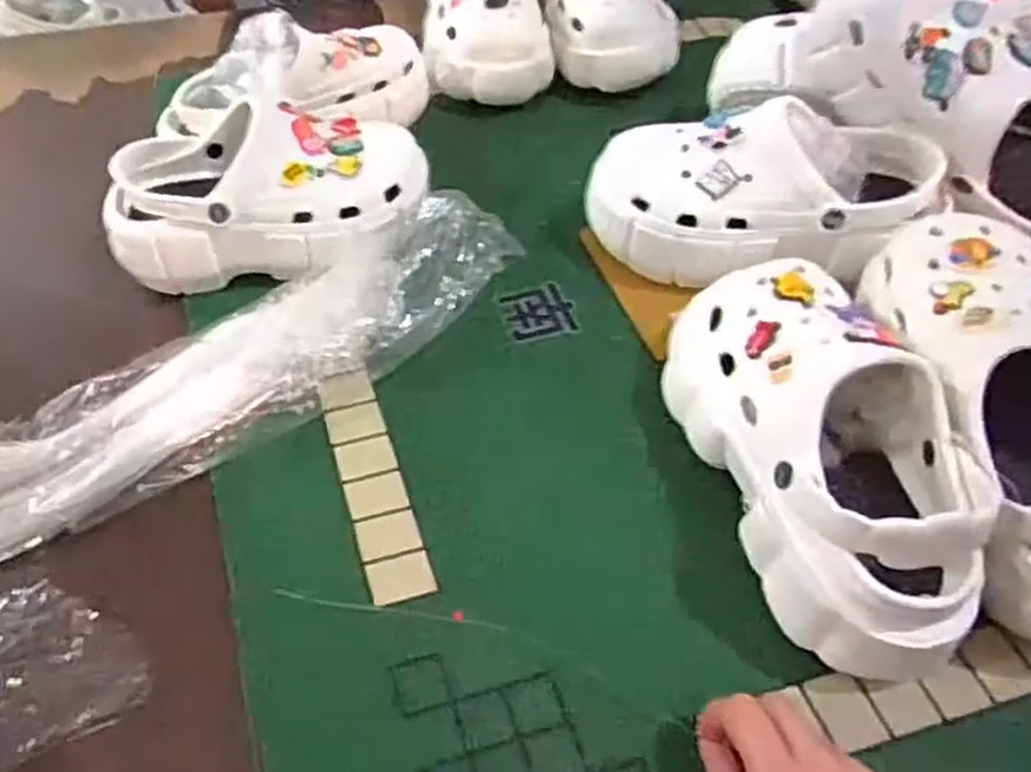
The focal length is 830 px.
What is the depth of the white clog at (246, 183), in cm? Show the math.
Edge pixels: (110, 250), (412, 133)
Physical span: about 25.5 cm
Span in pixels = sqrt((412 - 110)^2 + (250 - 133)^2) = 324 px
Depth = focal length * physical span / span in pixels = 830 * 25.5 / 324 = 65.3 cm
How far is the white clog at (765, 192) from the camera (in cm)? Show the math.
Edge pixels: (584, 197), (945, 186)
Physical span: about 26.9 cm
Span in pixels = sqrt((945 - 584)^2 + (197 - 186)^2) = 361 px
Depth = focal length * physical span / span in pixels = 830 * 26.9 / 361 = 61.8 cm
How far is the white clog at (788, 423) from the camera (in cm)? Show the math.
Edge pixels: (735, 270), (937, 670)
Physical span: about 26.8 cm
Span in pixels = sqrt((937 - 735)^2 + (670 - 270)^2) = 448 px
Depth = focal length * physical span / span in pixels = 830 * 26.8 / 448 = 49.7 cm
